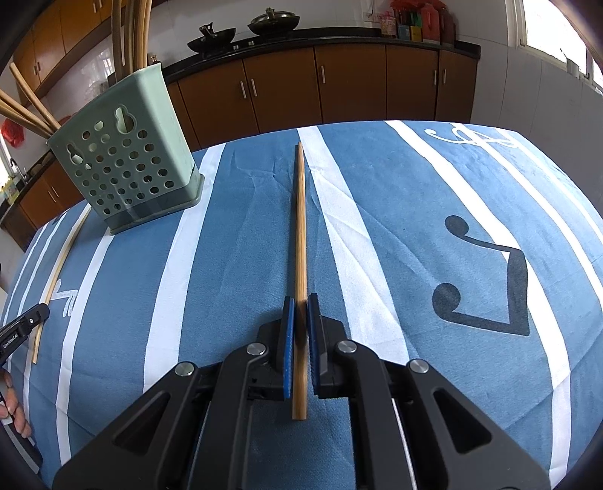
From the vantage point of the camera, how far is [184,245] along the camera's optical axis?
17.5 centimetres

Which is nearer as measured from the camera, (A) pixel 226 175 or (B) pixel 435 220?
(B) pixel 435 220

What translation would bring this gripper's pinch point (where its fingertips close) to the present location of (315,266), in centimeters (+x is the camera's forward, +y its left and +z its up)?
(1.8, -0.8, 2.3)

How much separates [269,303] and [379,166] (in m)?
0.17

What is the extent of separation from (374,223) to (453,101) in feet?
5.45

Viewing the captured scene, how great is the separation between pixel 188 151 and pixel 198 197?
0.168ft

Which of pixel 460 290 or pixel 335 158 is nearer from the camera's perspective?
pixel 460 290

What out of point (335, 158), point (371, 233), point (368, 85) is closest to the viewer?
point (371, 233)

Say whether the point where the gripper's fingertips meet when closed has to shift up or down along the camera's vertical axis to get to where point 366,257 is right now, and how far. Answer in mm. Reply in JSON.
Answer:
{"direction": "up", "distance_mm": 28}

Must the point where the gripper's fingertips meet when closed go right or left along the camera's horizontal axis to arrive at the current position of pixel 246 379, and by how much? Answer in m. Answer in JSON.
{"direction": "left", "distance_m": 0.017}

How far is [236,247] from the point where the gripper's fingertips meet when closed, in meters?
0.07

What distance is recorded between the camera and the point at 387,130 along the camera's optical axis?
27.1cm

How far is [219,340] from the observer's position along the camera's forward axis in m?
0.12

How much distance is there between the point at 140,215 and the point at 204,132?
121.5 centimetres

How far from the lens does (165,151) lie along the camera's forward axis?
0.16m

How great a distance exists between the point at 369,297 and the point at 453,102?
1722 mm

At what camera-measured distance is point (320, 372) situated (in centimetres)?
6.3

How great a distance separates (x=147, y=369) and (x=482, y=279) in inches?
8.93

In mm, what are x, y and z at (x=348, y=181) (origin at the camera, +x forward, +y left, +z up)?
(201, -42, 57)

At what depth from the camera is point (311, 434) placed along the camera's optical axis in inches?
3.28

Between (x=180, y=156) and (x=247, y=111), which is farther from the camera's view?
(x=247, y=111)

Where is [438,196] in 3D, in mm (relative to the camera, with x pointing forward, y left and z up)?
(178, -122, 43)

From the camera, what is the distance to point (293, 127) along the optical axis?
48.59 inches

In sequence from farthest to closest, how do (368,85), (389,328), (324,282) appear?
(368,85) → (324,282) → (389,328)

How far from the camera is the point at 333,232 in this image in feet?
0.54

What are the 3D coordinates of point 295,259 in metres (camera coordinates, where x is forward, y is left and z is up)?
(0.148, 0.004, -0.009)

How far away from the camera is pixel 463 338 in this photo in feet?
0.33
